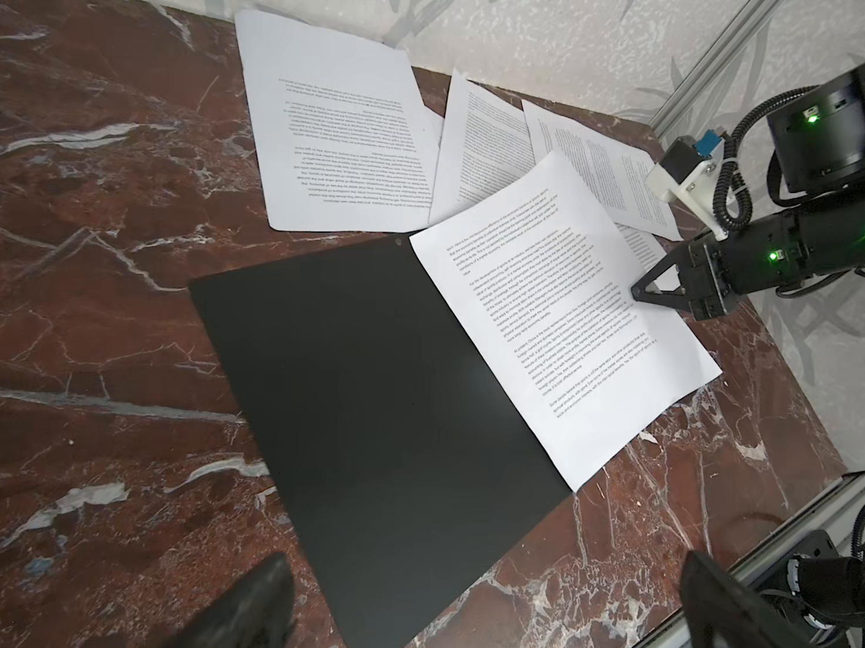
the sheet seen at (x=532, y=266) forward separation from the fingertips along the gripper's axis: 40.5 centimeters
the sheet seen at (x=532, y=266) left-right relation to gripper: right
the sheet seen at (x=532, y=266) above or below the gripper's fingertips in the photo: above
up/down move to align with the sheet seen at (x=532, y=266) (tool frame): down: 4.3 centimeters
